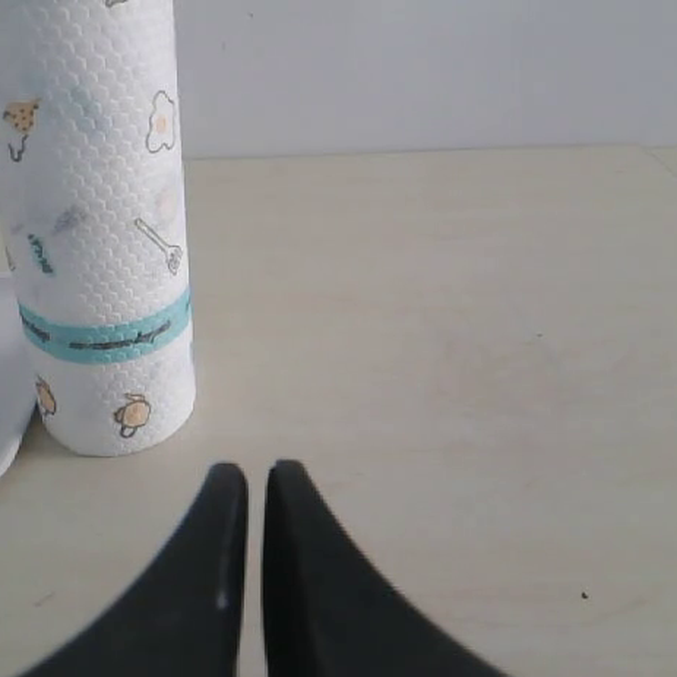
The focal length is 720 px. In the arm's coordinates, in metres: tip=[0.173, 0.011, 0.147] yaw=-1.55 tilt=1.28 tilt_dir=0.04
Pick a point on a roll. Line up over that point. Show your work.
Roll: pixel (91, 220)
Going straight down, the gripper lands: below the image
Error right in the image ≈ -0.070 m
Error up in the image ≈ 0.184 m
Image right, in the arm's axes = (cos(yaw), sin(yaw)) = (cos(-1.55), sin(-1.55)) = (0.021, -1.000)
Image up, in the arm's axes = (-sin(yaw), cos(yaw)) = (1.000, 0.021)
Move = error right * image right + error up * image up = -0.070 * (0.021, -1.000) + 0.184 * (1.000, 0.021) = (0.183, 0.074) m
New position = tip + move = (0.173, 0.011) + (0.183, 0.074) = (0.356, 0.085) m
Length of the move = sqrt(0.183^2 + 0.074^2) = 0.197 m
Lined up before moving (within 0.02 m)? 0.197 >= 0.02, so no
